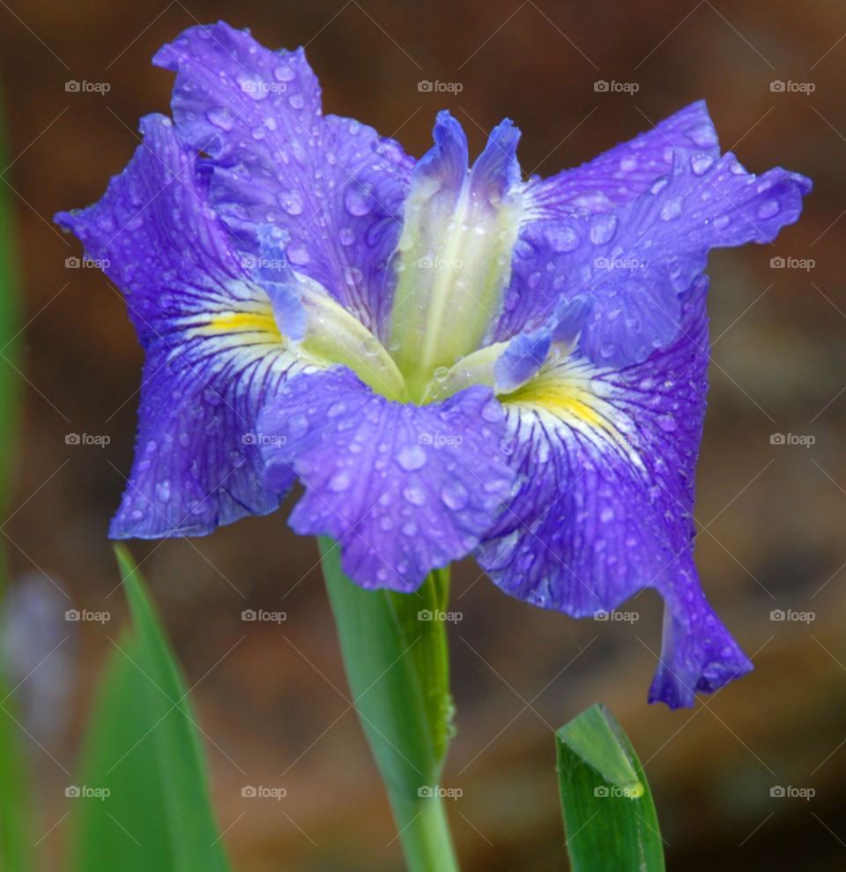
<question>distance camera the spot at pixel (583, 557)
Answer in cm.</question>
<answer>18.6</answer>
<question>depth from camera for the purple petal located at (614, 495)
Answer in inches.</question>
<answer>7.5</answer>
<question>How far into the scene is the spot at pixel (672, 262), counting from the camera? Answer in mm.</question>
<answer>195</answer>
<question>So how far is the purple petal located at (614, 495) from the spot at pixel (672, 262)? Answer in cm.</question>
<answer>3.6</answer>
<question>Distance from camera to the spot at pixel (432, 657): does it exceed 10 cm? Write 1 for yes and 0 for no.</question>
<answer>1</answer>
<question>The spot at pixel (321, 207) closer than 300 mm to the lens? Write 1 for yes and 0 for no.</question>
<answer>1</answer>
